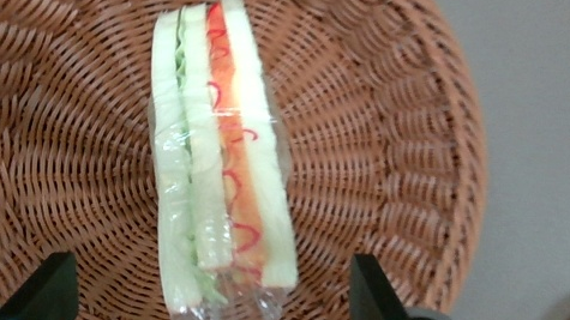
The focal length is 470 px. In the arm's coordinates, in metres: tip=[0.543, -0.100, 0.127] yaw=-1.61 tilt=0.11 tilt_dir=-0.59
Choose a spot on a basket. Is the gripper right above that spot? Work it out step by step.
Basket: at (9, 120)
Going straight down, the gripper lands at: (217, 261)
Offset right in the picture ≈ -0.120 m
Offset up in the picture ≈ 0.042 m
Picture right, in the arm's axes = (cos(yaw), sin(yaw)) = (cos(-1.61), sin(-1.61)) = (-0.039, -0.999)
Picture up, in the arm's axes = (-sin(yaw), cos(yaw)) = (0.999, -0.039)
Move = offset right * picture right + offset up * picture up = -0.120 * (-0.039, -0.999) + 0.042 * (0.999, -0.039) = (0.047, 0.118) m
Goal = tip + move = (0.543, -0.100) + (0.047, 0.118) = (0.590, 0.018) m
Distance to move = sqrt(0.047^2 + 0.118^2) = 0.127 m
Lined up (within 0.02 m)? 0.127 >= 0.02, so no
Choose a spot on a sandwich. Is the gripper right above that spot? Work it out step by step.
Sandwich: at (220, 167)
Going straight down, the gripper lands at: (217, 261)
Offset right in the picture ≈ 0.001 m
Offset up in the picture ≈ 0.030 m
Picture right, in the arm's axes = (cos(yaw), sin(yaw)) = (cos(-1.61), sin(-1.61)) = (-0.039, -0.999)
Picture up, in the arm's axes = (-sin(yaw), cos(yaw)) = (0.999, -0.039)
Move = offset right * picture right + offset up * picture up = 0.001 * (-0.039, -0.999) + 0.030 * (0.999, -0.039) = (0.030, -0.002) m
Goal = tip + move = (0.543, -0.100) + (0.030, -0.002) = (0.573, -0.102) m
Distance to move = sqrt(0.030^2 + (-0.002)^2) = 0.030 m
Lined up (within 0.02 m)? 0.030 >= 0.02, so no
